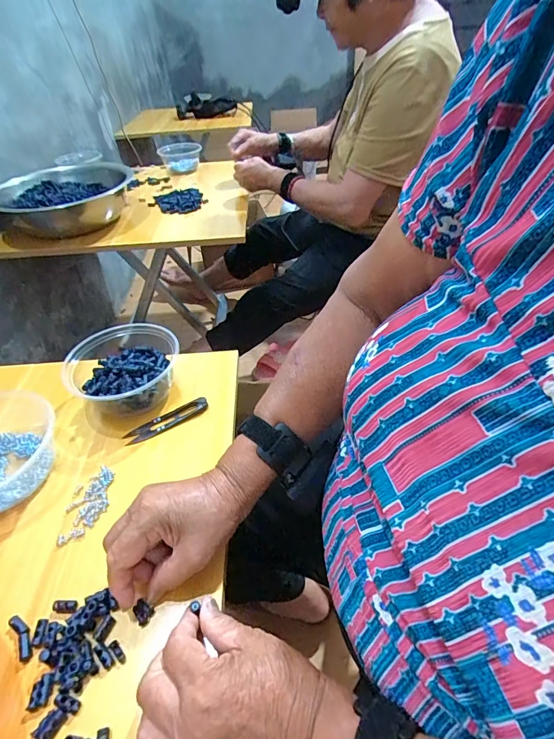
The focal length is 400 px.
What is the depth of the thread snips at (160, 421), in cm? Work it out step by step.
Edges: (123, 439), (206, 400)
Real span ~ 11.0 cm
Apparent span = sqrt((206 - 123)**2 + (439 - 400)**2) = 92 px
Depth = focal length * real span / apparent span = 400 * 11.0 / 92 = 47.8 cm
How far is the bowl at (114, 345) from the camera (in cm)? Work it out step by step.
Edges: (61, 371), (172, 371)
Real span ~ 13.9 cm
Apparent span = 172 - 61 = 111 px
Depth = focal length * real span / apparent span = 400 * 13.9 / 111 = 50.1 cm
